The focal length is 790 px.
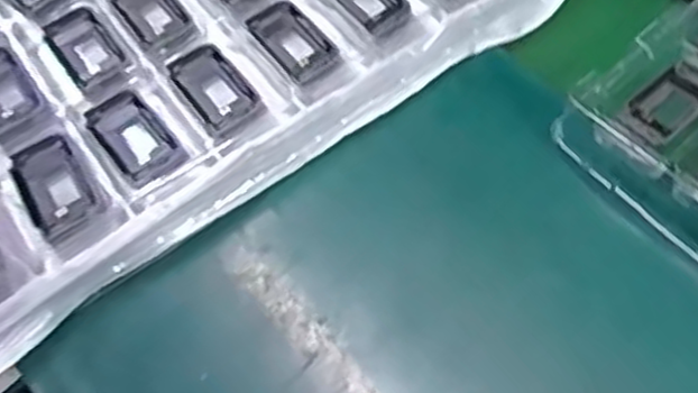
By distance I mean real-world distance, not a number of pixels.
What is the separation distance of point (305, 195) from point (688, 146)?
241 millimetres

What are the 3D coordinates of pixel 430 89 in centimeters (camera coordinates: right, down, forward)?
(5.7, -7.4, 54.5)

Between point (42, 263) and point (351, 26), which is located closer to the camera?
point (42, 263)

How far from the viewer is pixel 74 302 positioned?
486 millimetres

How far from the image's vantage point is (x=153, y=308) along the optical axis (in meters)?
0.495

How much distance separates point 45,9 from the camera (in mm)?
576

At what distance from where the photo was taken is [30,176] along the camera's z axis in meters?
0.515

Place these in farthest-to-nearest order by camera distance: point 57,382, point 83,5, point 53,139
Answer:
point 83,5, point 53,139, point 57,382

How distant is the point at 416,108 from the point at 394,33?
0.174 feet

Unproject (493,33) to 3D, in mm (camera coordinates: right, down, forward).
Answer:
(104, -118, 555)

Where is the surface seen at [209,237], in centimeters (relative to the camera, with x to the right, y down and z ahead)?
(-8.1, 2.3, 52.1)

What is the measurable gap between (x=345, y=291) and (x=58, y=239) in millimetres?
157

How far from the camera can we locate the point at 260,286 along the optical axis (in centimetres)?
49.3

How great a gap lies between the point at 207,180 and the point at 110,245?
61 mm

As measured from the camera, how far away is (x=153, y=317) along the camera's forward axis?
1.614ft

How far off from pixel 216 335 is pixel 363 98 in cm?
17.0

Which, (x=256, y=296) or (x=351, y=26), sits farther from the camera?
(x=351, y=26)

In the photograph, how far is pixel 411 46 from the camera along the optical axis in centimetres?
53.6

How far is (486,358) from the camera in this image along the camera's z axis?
1.481 ft

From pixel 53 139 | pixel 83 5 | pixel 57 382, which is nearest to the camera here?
pixel 57 382

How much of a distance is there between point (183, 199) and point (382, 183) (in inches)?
4.61

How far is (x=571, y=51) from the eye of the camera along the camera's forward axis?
56.4cm
